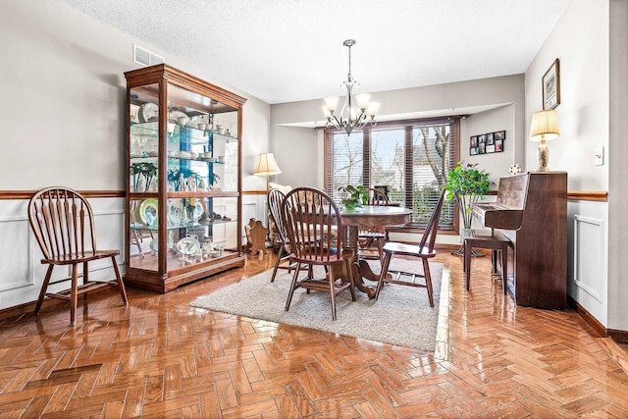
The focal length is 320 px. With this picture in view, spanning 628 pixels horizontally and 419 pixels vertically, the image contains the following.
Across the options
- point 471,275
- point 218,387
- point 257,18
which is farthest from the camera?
point 471,275

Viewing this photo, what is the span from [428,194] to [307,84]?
2676 mm

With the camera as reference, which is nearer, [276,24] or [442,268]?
[276,24]

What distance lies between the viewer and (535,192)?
260 centimetres

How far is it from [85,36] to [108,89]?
18.0 inches

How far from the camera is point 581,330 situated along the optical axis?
7.14ft

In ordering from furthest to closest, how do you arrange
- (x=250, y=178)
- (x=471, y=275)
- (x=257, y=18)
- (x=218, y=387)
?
1. (x=250, y=178)
2. (x=471, y=275)
3. (x=257, y=18)
4. (x=218, y=387)

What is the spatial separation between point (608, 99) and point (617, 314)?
1368 millimetres

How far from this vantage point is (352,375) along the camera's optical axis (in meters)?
1.62

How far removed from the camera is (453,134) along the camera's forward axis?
531cm

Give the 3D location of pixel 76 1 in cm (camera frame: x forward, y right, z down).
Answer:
(273, -200, -175)

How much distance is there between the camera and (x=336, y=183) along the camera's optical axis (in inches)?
242

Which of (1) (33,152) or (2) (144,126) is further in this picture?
(2) (144,126)

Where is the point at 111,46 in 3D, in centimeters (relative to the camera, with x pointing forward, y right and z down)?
(315, -197, -158)

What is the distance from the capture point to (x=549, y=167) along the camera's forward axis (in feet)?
10.9

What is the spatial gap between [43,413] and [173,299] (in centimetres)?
148

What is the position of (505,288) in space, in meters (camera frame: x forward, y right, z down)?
(2.98, 1.76, 0.72)

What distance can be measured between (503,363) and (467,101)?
3.96 meters

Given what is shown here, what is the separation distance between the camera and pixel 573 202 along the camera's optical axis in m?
2.62

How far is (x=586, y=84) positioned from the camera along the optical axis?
2457 mm

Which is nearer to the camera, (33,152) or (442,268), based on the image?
(33,152)

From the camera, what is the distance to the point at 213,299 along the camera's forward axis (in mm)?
2750

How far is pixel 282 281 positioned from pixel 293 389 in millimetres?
1828
